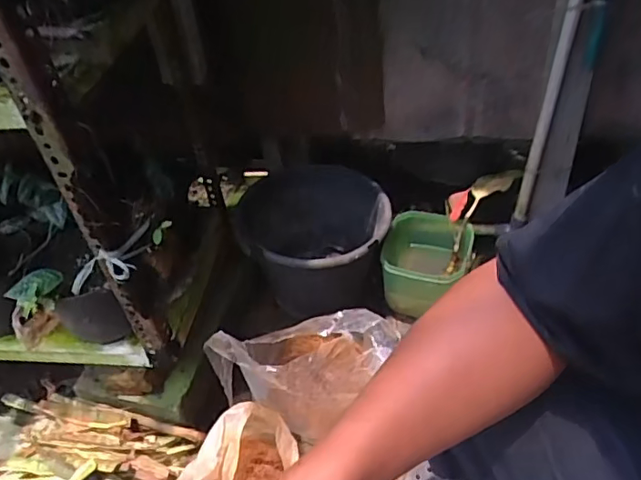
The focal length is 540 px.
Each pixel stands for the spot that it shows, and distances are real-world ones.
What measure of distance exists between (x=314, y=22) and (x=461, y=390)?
915mm

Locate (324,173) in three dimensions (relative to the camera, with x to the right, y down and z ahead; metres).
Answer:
(0.008, -0.134, 1.070)

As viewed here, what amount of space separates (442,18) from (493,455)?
0.74 m

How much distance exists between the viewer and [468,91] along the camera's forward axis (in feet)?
3.26

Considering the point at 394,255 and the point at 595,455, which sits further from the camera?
the point at 394,255

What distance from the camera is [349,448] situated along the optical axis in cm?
32.4

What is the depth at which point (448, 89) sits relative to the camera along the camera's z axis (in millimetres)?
986

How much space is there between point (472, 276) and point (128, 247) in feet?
1.41

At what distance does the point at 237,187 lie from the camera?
1.39m

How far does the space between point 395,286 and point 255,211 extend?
311mm

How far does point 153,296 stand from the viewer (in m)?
0.82

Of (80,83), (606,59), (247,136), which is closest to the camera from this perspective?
(80,83)

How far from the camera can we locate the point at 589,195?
320mm

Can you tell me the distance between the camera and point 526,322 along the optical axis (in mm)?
361

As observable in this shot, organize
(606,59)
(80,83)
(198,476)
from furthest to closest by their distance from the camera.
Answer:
(606,59)
(198,476)
(80,83)

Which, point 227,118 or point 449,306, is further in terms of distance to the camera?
point 227,118

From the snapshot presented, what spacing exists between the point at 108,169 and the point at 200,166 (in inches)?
22.37

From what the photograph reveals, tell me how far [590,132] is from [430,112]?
29.2 cm

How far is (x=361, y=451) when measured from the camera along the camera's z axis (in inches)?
12.83

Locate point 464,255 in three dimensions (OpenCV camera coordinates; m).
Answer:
(0.283, 0.030, 1.052)

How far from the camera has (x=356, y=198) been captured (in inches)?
40.87

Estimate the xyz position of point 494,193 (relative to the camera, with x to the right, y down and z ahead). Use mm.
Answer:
(335, -90, 1028)

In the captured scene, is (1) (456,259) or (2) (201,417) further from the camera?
(1) (456,259)
